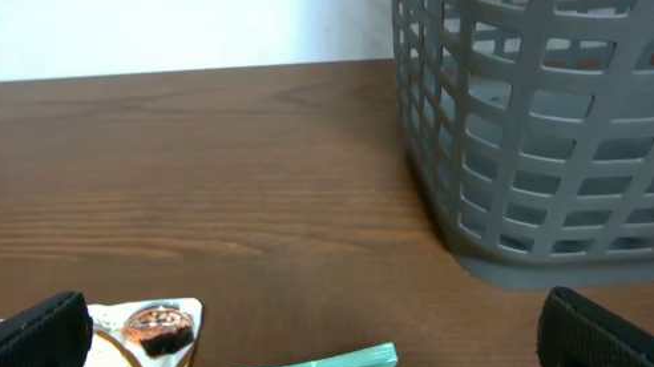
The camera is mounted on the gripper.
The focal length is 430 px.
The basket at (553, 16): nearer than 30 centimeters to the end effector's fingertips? Yes
